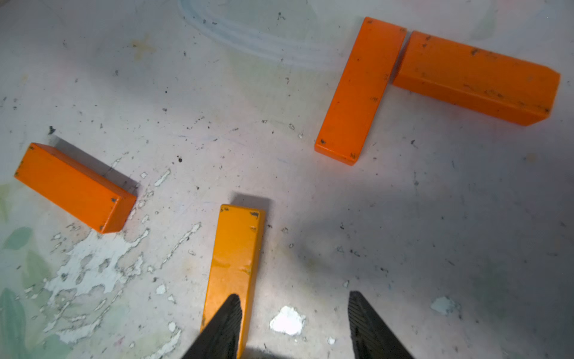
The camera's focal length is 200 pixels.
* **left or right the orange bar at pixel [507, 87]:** Right
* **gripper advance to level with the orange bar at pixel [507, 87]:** 7.3 cm
